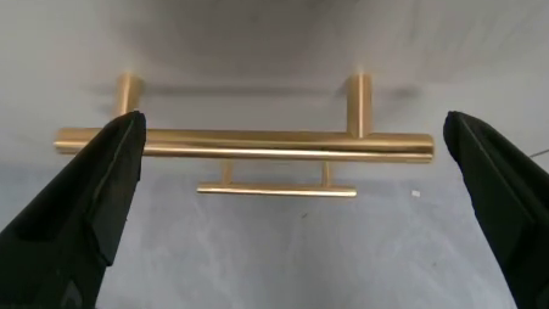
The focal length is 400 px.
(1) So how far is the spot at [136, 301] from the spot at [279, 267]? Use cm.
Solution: Approximately 19.8 centimeters.
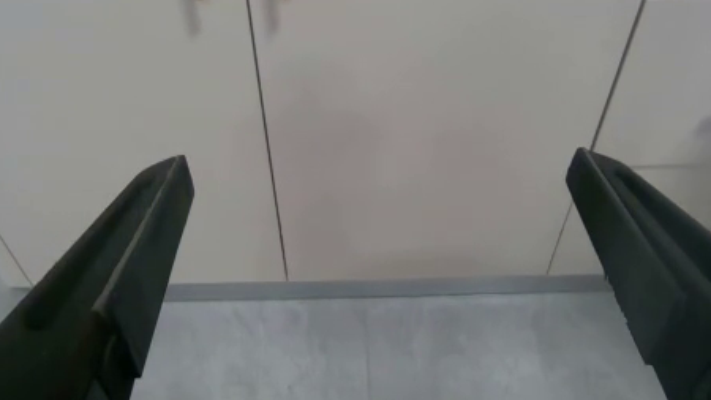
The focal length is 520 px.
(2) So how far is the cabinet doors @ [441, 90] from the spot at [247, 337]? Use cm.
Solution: Approximately 49.7 centimeters.
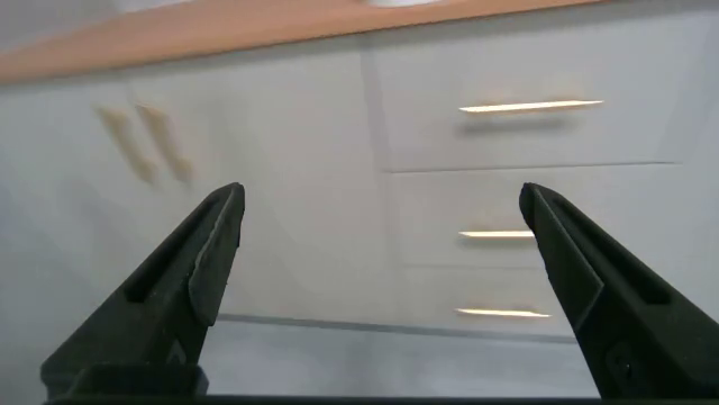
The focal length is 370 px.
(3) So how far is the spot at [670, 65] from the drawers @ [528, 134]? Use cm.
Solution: Approximately 17.2 centimeters.
